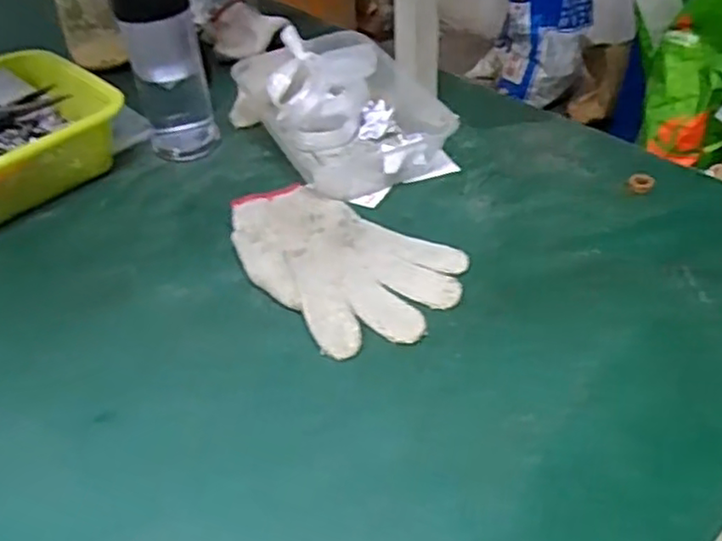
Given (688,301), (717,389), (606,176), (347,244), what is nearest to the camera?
(717,389)

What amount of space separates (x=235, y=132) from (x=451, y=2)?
5.852 feet

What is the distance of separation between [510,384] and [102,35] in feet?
2.06

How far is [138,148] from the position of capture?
2.233 feet

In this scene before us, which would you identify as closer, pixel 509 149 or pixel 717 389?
pixel 717 389

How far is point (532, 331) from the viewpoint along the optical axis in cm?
47.5

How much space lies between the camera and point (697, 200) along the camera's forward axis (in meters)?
0.58

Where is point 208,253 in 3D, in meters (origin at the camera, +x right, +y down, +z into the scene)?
(-0.124, -0.014, 0.553)

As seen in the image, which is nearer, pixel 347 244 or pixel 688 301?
pixel 688 301

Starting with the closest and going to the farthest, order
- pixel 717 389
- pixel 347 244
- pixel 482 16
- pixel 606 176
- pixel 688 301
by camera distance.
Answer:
1. pixel 717 389
2. pixel 688 301
3. pixel 347 244
4. pixel 606 176
5. pixel 482 16

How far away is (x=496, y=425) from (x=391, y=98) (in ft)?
1.29

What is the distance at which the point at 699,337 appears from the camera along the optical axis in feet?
1.52

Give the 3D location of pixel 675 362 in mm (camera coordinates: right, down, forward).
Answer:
(206, 60, 448)

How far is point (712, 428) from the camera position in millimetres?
409

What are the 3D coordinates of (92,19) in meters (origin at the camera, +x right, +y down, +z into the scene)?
(-0.307, -0.286, 0.779)

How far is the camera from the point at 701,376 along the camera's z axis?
43.8 centimetres

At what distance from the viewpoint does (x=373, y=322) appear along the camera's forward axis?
48.3 centimetres

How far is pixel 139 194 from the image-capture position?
624 millimetres

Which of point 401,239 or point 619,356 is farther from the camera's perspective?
point 401,239

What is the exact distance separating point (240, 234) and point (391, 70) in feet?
0.85

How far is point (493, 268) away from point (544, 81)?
1696mm

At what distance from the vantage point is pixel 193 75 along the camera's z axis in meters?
0.65

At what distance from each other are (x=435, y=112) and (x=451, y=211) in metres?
0.15
